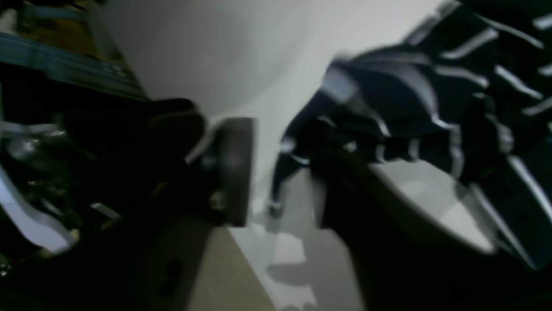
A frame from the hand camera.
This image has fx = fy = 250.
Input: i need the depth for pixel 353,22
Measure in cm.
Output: I'd estimate 24.4 centimeters.
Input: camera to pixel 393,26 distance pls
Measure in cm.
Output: Pixel 393,26 sits about 22.3 centimeters away.
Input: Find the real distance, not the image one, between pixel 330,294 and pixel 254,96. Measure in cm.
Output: ~23.2 centimeters
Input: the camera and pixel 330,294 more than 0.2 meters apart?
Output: yes
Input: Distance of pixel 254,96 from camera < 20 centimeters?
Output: no
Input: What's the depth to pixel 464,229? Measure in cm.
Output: It's about 17.8 centimeters away.
